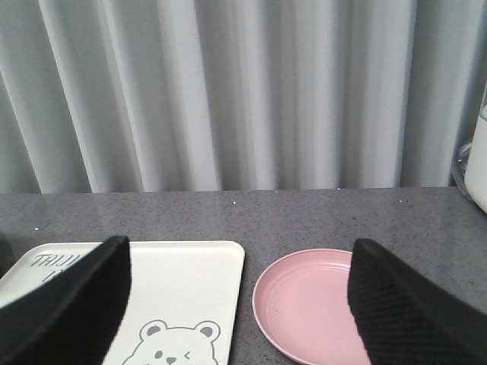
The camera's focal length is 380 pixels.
What move in the plane normal to the approach direction makes the tool tip face the pink plate head-on?
Right: 7.8 centimeters, then down: 27.5 centimeters.

How far must I push the gripper forward so the fingertips line up with the pink plate?
29.1 centimeters.

